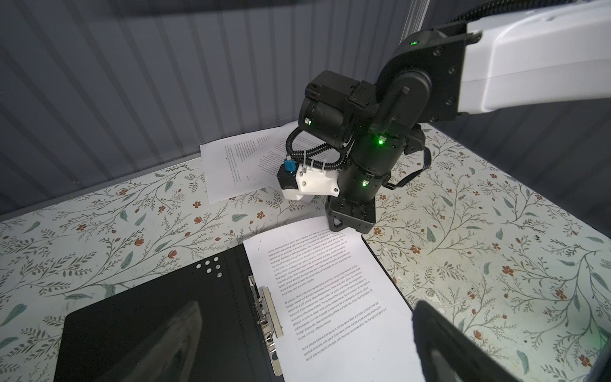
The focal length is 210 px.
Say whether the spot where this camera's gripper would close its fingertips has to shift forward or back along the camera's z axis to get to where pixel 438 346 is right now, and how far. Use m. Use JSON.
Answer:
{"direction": "back", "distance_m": 0.018}

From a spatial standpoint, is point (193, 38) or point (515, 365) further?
point (193, 38)

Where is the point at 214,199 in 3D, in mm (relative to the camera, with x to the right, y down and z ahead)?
(-204, 17, 475)

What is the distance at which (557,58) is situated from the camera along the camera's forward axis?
0.149m

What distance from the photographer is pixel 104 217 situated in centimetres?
43.6

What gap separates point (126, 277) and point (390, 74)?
484 mm

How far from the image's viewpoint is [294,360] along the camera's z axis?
0.299m

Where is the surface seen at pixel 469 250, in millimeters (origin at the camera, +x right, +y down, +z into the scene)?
(319, 107, 416)

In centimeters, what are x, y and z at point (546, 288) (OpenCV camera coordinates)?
(42.1, 15.9, 37.4)

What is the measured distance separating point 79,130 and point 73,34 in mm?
170

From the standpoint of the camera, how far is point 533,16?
0.509 feet

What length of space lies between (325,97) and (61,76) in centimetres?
48.4

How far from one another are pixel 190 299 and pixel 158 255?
0.110 m

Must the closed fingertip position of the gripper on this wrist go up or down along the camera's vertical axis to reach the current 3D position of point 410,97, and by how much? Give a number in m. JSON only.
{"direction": "up", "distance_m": 0.128}

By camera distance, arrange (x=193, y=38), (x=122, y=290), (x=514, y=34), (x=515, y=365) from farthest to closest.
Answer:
(x=193, y=38), (x=122, y=290), (x=515, y=365), (x=514, y=34)

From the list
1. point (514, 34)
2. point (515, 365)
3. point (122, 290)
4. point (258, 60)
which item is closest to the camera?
point (514, 34)

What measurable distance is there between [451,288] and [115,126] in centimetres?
73.2

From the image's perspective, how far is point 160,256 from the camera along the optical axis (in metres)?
0.389

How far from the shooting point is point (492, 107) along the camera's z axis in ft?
0.583

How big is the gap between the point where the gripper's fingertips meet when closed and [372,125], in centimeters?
19.2

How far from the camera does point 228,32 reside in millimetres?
465

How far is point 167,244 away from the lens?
0.405m

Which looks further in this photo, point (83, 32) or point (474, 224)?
point (474, 224)

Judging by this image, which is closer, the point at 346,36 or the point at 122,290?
the point at 122,290

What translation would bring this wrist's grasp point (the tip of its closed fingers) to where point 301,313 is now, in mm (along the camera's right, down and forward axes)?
(-6, 129, 242)

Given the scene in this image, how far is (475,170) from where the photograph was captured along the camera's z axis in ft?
1.830

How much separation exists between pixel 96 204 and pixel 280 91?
0.502 m
